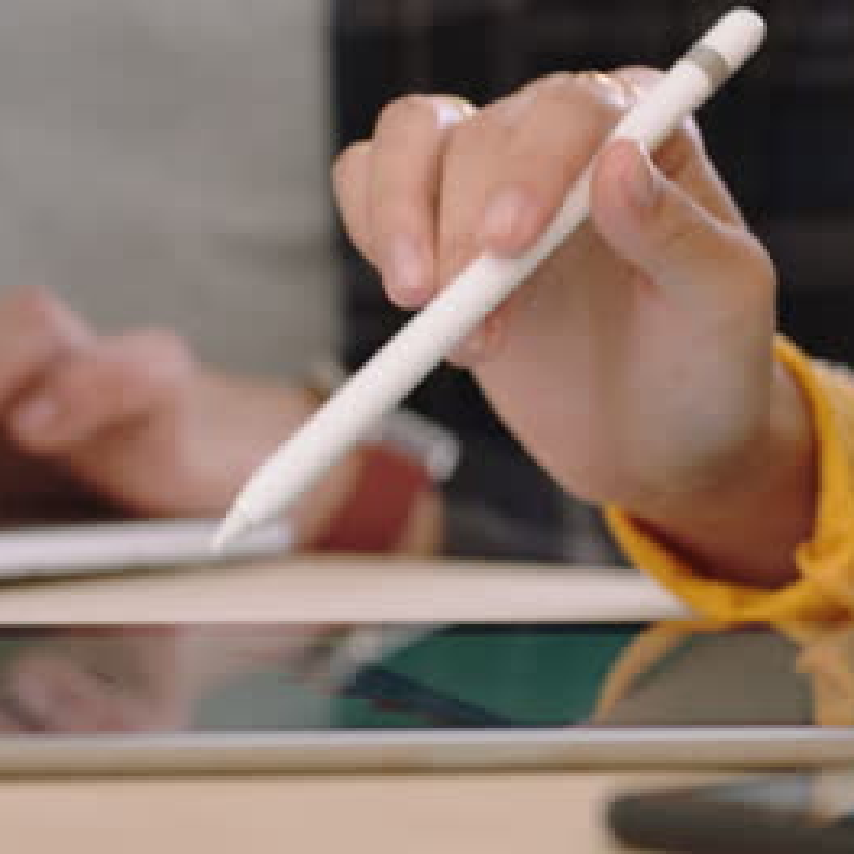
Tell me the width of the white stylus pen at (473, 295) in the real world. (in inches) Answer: roughly 0.4 in
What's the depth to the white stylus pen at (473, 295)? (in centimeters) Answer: roughly 57.8 cm
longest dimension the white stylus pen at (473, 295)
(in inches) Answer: roughly 6.2 in
